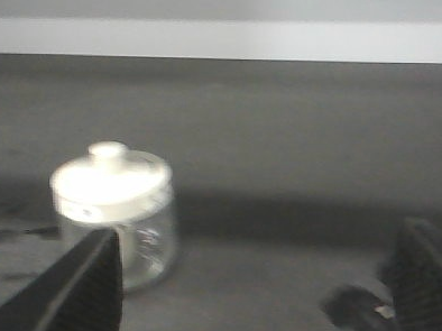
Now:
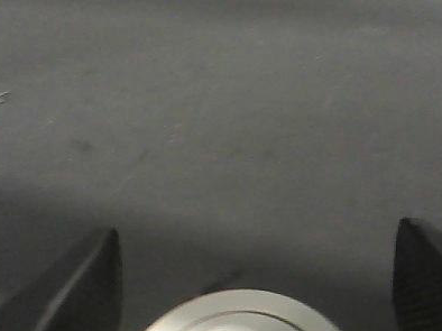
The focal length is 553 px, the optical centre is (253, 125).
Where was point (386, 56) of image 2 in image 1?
[220, 99]
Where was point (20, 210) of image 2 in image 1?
out of view
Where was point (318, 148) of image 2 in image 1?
[170, 143]
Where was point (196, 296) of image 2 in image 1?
hidden
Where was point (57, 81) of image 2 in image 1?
out of view
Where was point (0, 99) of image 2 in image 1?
out of view
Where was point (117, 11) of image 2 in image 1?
[29, 83]
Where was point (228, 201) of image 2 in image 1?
hidden
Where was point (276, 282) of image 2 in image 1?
hidden
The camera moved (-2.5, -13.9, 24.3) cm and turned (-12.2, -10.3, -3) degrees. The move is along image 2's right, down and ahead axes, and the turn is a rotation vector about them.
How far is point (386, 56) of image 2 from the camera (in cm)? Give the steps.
In image 1: (220, 99)
Lens distortion: small
With the camera's turn undone = (220, 99) rotated by (12.2, 10.3, 3) degrees = (325, -22)
Shift in y = -22 − 56 = -78 px
Pixels from centre = -22 − 125 = -147 px
Depth = (focal length × move down − pixels from centre × move ahead) / shift = (553 × (-13.9) − (-147) × 24.3) / (-78) = (-7686.7 − (-3572.1)) / (-78) = -4114.6 / (-78) = 52.8 cm
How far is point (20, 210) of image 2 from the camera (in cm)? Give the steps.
In image 1: out of view, so can't triangulate
Depth by eye ≈ 37.7 cm
